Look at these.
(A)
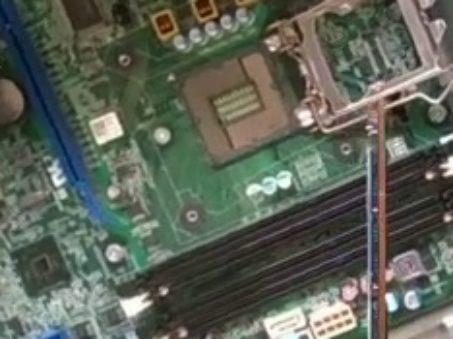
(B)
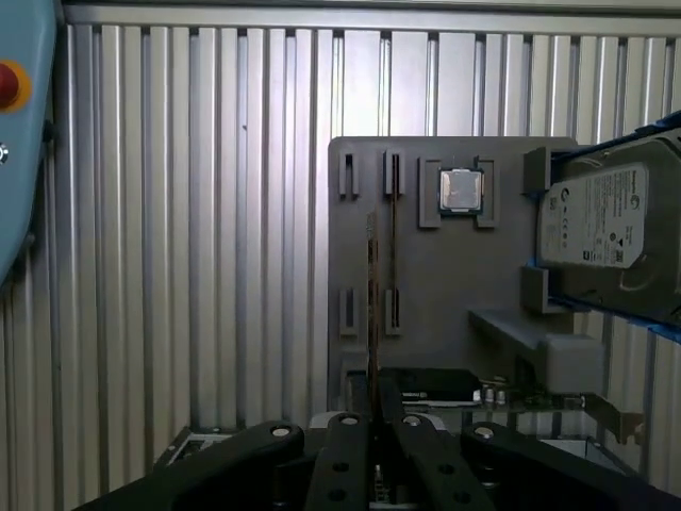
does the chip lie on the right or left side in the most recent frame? right
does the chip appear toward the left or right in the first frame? left
